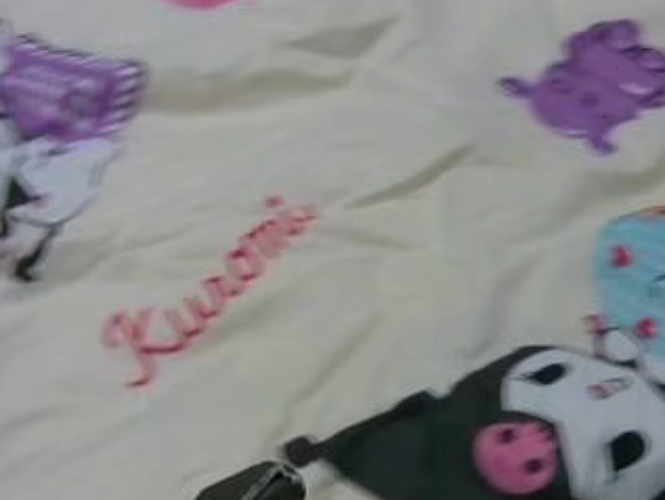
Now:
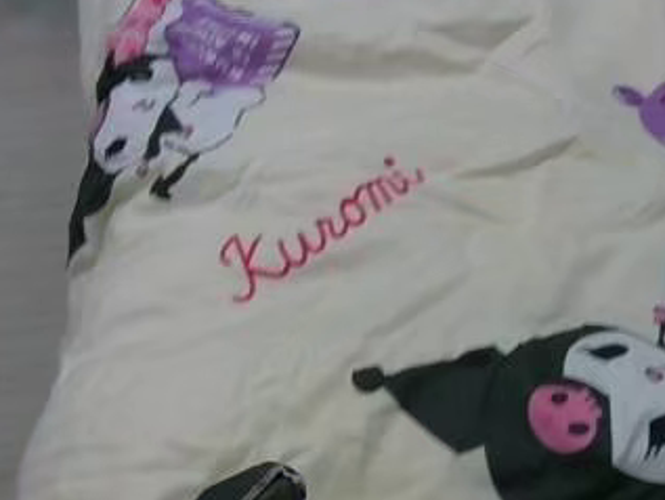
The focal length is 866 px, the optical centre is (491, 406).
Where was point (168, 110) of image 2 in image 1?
[13, 178]
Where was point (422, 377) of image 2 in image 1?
[357, 438]
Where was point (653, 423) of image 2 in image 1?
[611, 444]
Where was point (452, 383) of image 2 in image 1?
[390, 439]
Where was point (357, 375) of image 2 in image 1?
[287, 448]
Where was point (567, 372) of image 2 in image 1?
[509, 405]
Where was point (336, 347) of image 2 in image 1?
[257, 422]
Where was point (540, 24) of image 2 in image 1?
[407, 21]
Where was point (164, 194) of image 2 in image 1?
[27, 276]
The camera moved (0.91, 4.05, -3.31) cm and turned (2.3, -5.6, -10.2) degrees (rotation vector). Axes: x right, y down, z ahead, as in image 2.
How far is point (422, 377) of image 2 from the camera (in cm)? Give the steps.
Same point in image 1: (357, 438)
Lens distortion: small
Without the rotation = (357, 438) rotated by (-2.3, 5.6, 10.2) degrees = (435, 456)
Disparity in y = 456 - 377 = 79 px
Pixels from centre = 456 - 406 = 50 px
Depth = (focal length * move down - pixels from centre * move ahead) / disparity = (866 * 4.05 - 50 * (-3.31)) / 79 = (3507.3 - (-165.5)) / 79 = 3672.8 / 79 = 46.5 cm
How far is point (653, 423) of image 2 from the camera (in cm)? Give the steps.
Same point in image 1: (611, 444)
Lens distortion: small
Without the rotation = (611, 444) rotated by (-2.3, 5.6, 10.2) degrees = (687, 509)
Disparity in y = 509 - 423 = 86 px
Pixels from centre = 509 - 406 = 103 px
Depth = (focal length * move down - pixels from centre * move ahead) / disparity = (866 * 4.05 - 103 * (-3.31)) / 86 = (3507.3 - (-340.93)) / 86 = 3848.23 / 86 = 44.7 cm
